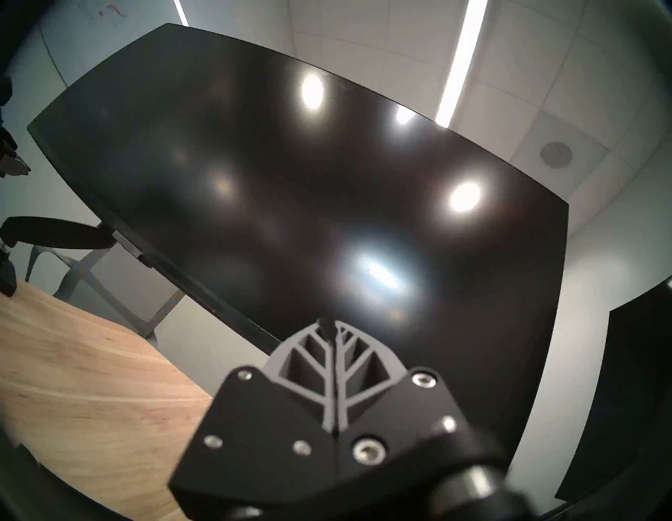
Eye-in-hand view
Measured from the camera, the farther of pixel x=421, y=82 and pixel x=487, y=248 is pixel x=421, y=82.
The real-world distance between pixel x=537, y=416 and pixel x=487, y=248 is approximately 71.1 in.
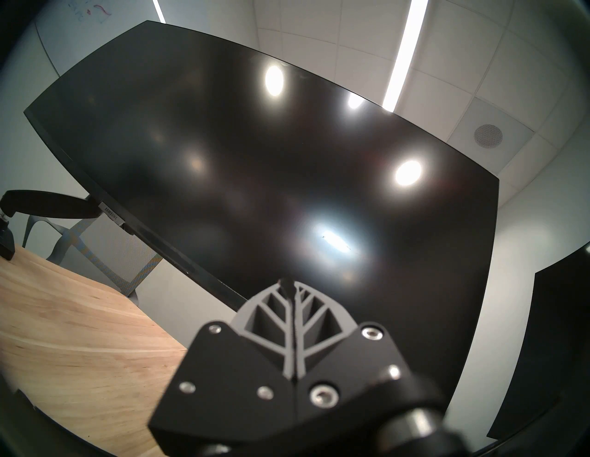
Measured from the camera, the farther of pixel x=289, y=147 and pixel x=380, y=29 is pixel x=380, y=29.
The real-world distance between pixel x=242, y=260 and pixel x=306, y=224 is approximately 3.0 in.
